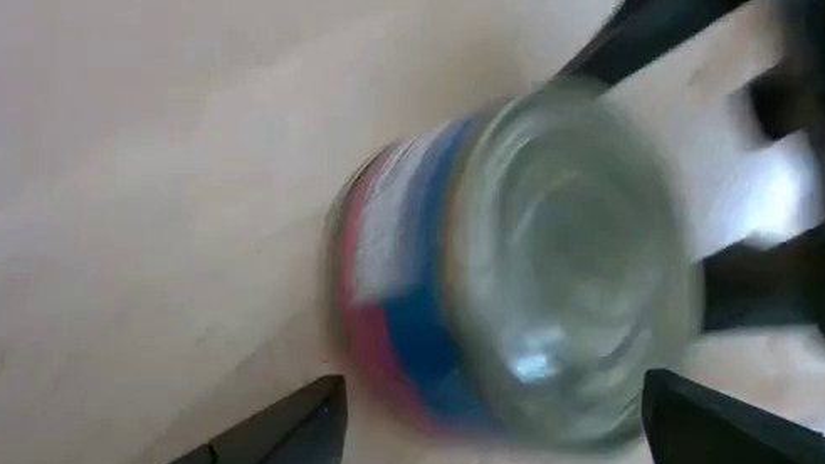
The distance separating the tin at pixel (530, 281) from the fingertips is 2.6 cm.
